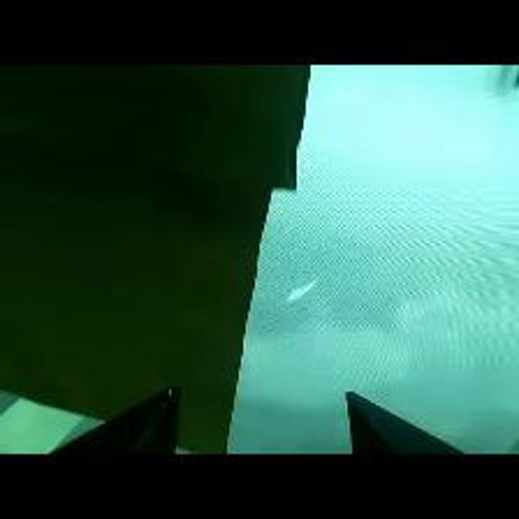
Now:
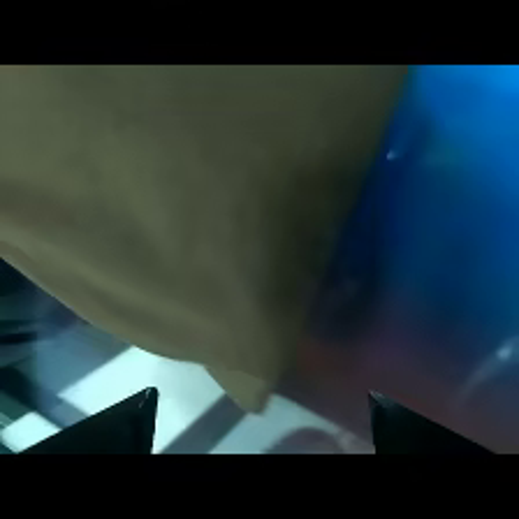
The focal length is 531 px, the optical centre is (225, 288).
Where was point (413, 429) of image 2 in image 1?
on the gripper
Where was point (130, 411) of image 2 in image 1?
on the gripper
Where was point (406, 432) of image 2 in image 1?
on the gripper
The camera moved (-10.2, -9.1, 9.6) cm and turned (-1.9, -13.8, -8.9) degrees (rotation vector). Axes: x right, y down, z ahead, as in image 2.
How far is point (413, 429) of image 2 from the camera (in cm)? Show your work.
Same point in image 1: it moves with the camera, so can't triangulate
Depth: about 15.4 cm
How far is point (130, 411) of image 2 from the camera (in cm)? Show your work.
Same point in image 1: it moves with the camera, so can't triangulate
Depth: about 16.8 cm
